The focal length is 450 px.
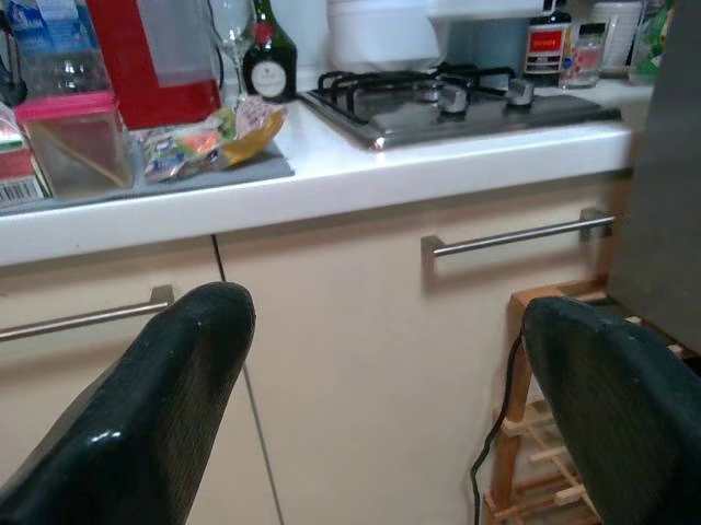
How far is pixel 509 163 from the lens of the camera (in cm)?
39.8

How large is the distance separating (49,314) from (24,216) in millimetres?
93

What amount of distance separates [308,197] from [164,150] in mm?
117

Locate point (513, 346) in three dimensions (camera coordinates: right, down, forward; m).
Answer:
(0.179, 0.095, 0.503)

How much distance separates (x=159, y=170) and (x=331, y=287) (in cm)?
18.0

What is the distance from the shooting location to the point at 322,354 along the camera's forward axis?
1.519 ft

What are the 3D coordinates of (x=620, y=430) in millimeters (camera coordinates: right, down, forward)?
(42, 26, 70)

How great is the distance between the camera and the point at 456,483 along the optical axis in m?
0.62

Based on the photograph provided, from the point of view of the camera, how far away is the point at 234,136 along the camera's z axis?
36.4 cm

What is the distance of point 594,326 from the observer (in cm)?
7.8

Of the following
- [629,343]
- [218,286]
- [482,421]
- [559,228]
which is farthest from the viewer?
[482,421]

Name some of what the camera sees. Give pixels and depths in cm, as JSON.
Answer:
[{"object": "cream cabinet doors", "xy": [362, 362], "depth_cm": 47.8}]

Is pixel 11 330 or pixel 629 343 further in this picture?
pixel 11 330

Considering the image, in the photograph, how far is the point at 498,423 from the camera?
1.811 ft

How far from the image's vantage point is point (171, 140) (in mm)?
352

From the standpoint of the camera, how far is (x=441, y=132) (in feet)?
1.43

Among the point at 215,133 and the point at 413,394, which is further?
the point at 413,394

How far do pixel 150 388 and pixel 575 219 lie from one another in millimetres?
465
